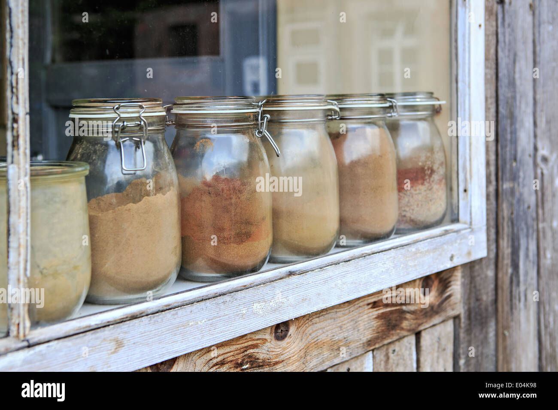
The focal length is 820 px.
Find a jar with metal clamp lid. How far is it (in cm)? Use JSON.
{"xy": [128, 197], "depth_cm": 82.1}
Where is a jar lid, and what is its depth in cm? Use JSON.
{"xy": [223, 109], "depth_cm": 89.6}
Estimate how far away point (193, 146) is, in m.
0.895
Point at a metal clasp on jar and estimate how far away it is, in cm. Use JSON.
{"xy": [125, 139], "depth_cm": 83.3}
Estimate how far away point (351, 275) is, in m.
1.001
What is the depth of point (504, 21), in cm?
127.3
